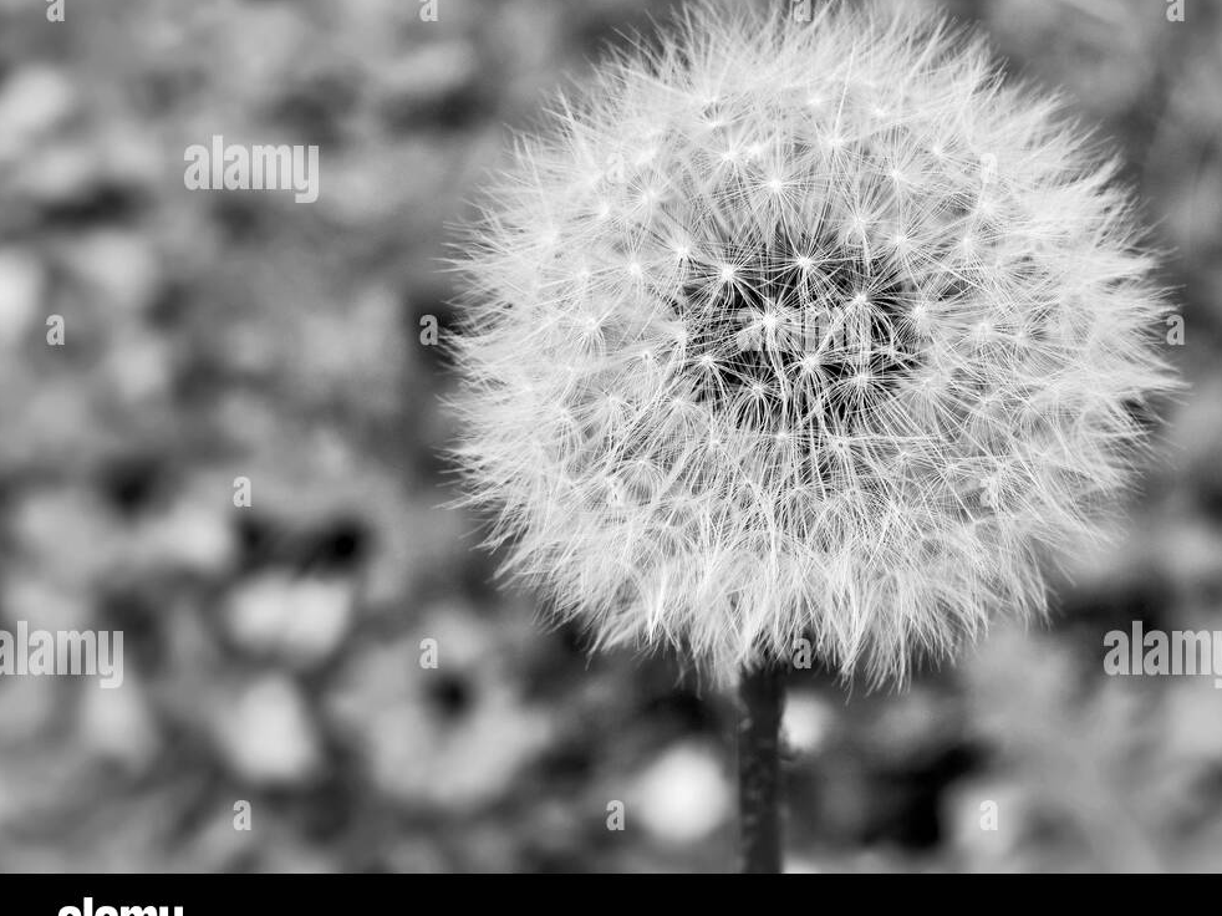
> The dandelion seed at (830, 407): how wide? (Unit: centimeters) Format: JSON
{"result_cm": 4}
> Camera-to-dandelion seed at (830, 407) range? (Unit: centimeters) Format: JSON
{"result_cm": 10}
> How far into the scene is the dandelion stem at (760, 767), counting from the camera? (Unit: centimeters) Format: JSON
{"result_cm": 11}
